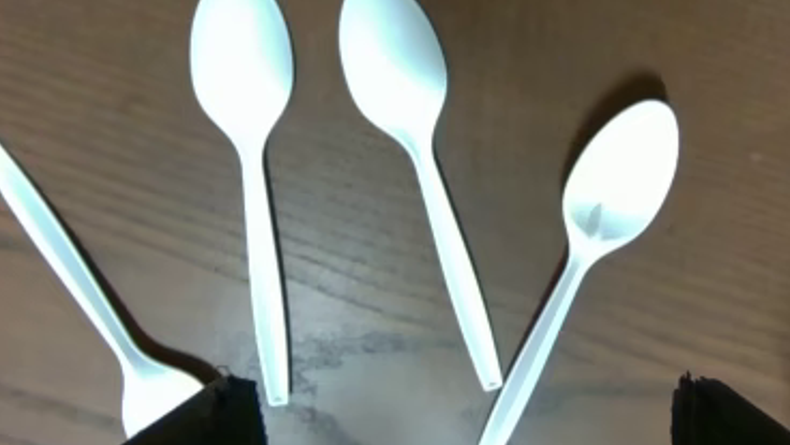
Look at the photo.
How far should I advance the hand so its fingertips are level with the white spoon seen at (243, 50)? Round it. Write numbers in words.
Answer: Eighteen centimetres.
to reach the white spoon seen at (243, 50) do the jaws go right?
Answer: Nope.
